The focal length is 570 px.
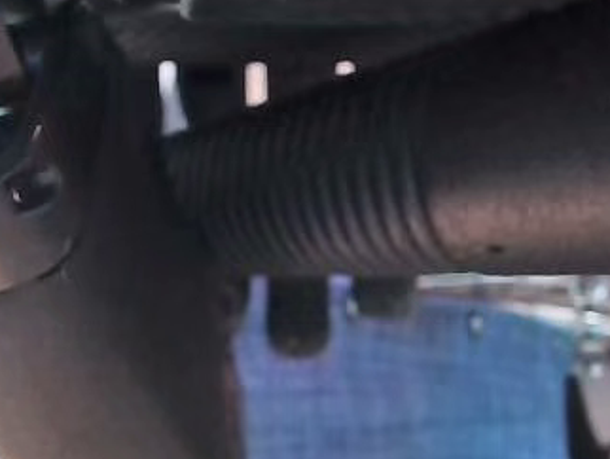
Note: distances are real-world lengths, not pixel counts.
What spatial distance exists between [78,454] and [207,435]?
1.7cm

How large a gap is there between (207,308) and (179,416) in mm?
15

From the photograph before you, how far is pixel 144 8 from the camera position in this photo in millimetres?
59

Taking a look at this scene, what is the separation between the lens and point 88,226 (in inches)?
2.18

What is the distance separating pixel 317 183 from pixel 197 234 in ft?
0.056

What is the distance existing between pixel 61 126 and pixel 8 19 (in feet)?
0.034

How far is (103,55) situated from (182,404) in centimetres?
4.4

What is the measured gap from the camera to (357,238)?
0.066 m

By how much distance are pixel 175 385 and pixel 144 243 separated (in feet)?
0.065

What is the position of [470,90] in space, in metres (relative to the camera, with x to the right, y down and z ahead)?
(0.016, -0.014, 0.061)

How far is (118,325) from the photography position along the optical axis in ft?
0.201

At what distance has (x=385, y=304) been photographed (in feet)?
0.459

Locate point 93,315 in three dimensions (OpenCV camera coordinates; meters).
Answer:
(-0.023, 0.009, 0.059)

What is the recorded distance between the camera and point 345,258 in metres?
0.068

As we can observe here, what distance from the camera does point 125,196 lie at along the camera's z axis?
0.060 metres

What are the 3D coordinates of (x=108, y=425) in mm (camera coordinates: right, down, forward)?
(-25, 25, 69)

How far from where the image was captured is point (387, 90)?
65mm

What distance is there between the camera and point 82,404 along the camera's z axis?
6.5 cm
